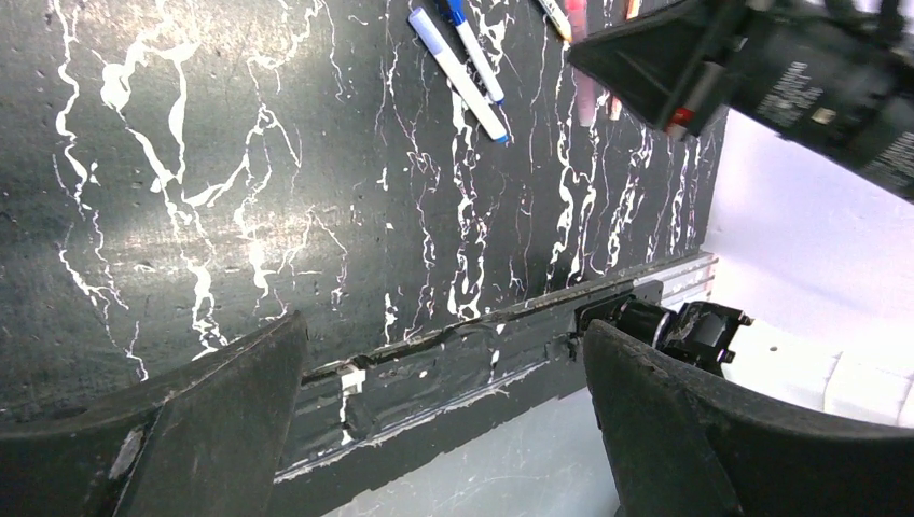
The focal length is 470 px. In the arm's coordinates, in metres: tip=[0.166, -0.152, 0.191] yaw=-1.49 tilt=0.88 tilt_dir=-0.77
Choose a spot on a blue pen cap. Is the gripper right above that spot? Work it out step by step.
Blue pen cap: pixel (420, 22)
Going straight down, the gripper lands at: (245, 220)
Error right in the picture ≈ 0.131 m
Error up in the picture ≈ 0.117 m
Picture right, in the arm's axes = (cos(yaw), sin(yaw)) = (cos(-1.49), sin(-1.49)) = (0.081, -0.997)
Picture up, in the arm's axes = (-sin(yaw), cos(yaw)) = (0.997, 0.081)
Move = error right × picture right + error up × picture up = 0.131 × (0.081, -0.997) + 0.117 × (0.997, 0.081) = (0.127, -0.121) m
Goal = tip + move = (0.166, -0.152) + (0.127, -0.121) = (0.293, -0.273) m
Distance to move = √(0.127² + (-0.121)²) = 0.175 m
Lined up (within 0.02 m)? 0.175 ≥ 0.02, so no
